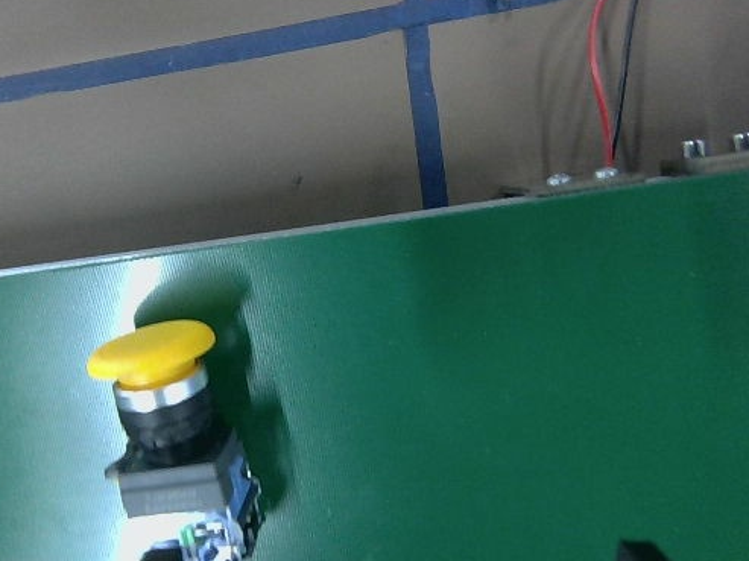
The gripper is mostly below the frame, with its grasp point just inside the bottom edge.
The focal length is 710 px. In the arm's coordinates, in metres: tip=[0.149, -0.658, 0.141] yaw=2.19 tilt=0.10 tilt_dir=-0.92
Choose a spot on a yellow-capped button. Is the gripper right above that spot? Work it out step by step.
Yellow-capped button: pixel (152, 358)
Spot straight below the gripper: (403, 452)
Gap right in the picture ≈ -0.073 m
Gap up in the picture ≈ 0.039 m
Picture right, in the arm's axes = (cos(yaw), sin(yaw)) = (cos(2.19), sin(2.19)) = (-0.580, 0.814)
Picture up, in the arm's axes = (-sin(yaw), cos(yaw)) = (-0.814, -0.580)
Move = gap right × picture right + gap up × picture up = -0.073 × (-0.580, 0.814) + 0.039 × (-0.814, -0.580) = (0.011, -0.082) m
Target = tip + move = (0.149, -0.658) + (0.011, -0.082) = (0.160, -0.740) m
Distance to move = √(0.011² + (-0.082)²) = 0.083 m
Lined up (within 0.02 m)? 0.083 ≥ 0.02, so no
